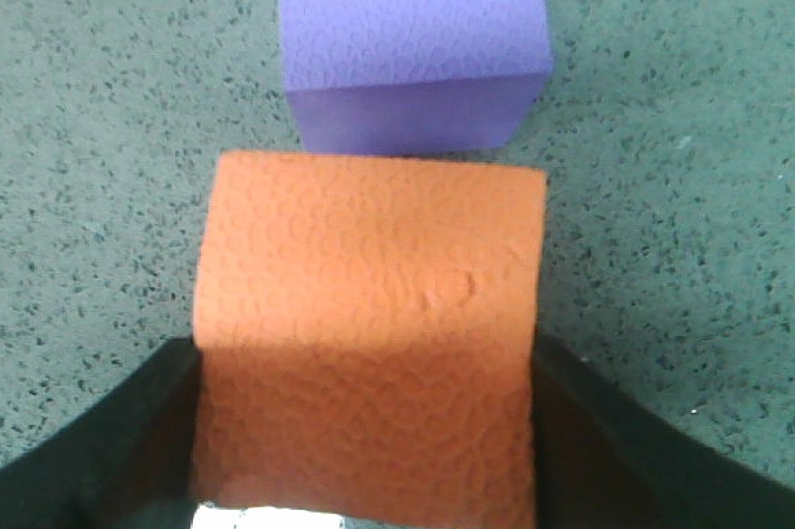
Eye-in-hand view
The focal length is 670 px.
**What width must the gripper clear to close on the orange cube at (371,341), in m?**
Around 0.054 m

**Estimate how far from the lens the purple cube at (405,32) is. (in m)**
Around 0.150 m

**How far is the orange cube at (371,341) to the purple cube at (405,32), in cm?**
Around 7.6 cm

